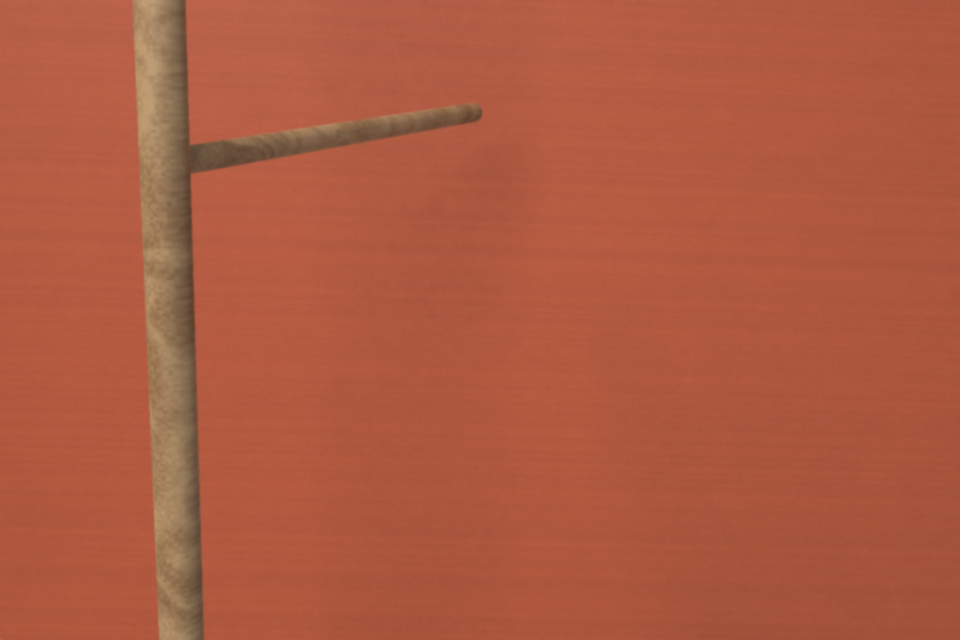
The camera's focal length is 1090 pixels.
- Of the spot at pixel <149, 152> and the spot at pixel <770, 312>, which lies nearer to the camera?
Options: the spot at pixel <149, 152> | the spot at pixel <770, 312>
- the spot at pixel <149, 152>
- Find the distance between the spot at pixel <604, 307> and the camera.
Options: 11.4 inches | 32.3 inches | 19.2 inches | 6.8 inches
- 19.2 inches
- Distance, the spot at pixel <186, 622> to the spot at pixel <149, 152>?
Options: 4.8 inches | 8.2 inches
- 4.8 inches
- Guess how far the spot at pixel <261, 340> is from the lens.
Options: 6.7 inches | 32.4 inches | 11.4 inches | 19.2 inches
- 19.2 inches
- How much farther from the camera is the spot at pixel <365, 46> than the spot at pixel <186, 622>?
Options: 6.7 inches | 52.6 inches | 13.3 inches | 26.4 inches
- 6.7 inches
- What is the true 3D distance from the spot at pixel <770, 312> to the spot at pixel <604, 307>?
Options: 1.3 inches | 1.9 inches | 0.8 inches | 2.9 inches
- 2.9 inches
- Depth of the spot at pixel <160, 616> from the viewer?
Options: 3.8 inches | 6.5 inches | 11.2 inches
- 11.2 inches
